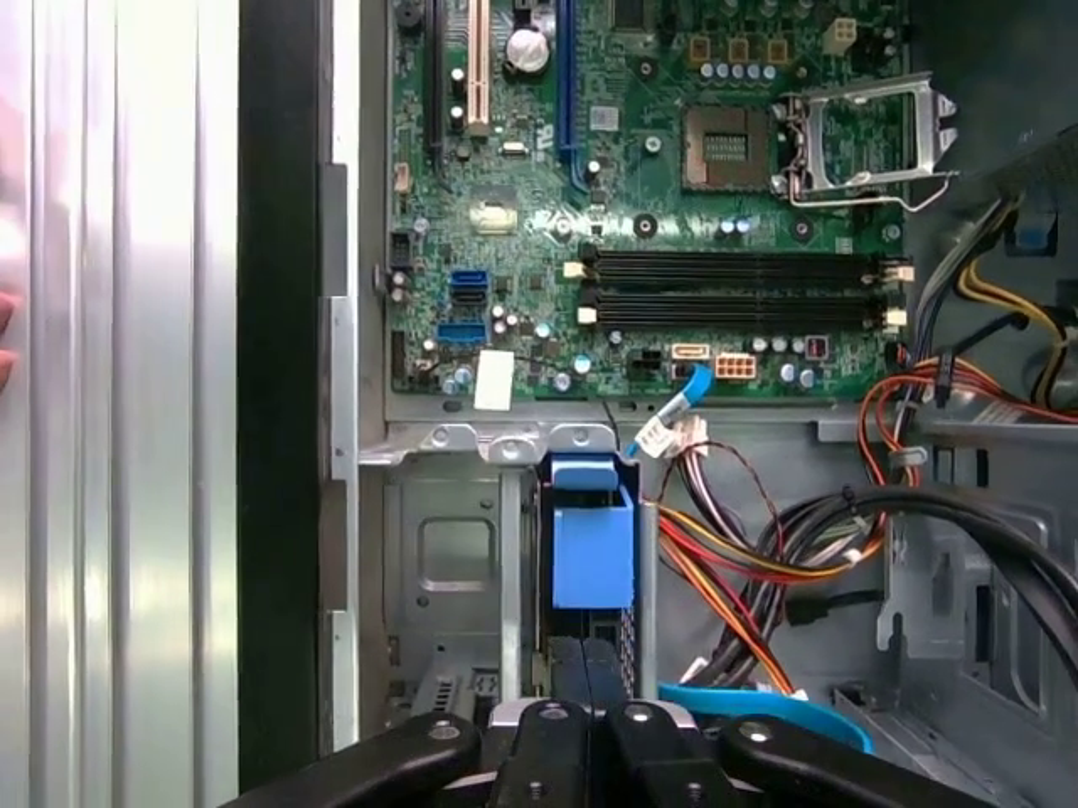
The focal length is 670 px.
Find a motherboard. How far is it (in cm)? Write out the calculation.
Pixel: (600, 219)
Endpoints: (392, 197), (880, 200)
Size in pixels = √((880 − 392)² + (200 − 197)²) = 488 px
Real size ≈ 22.8 cm
Depth = focal length × real size / size in pixels = 670 × 22.8 / 488 = 31.3 cm
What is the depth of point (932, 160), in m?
0.296
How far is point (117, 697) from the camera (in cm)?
32.9
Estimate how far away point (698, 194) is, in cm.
31.9
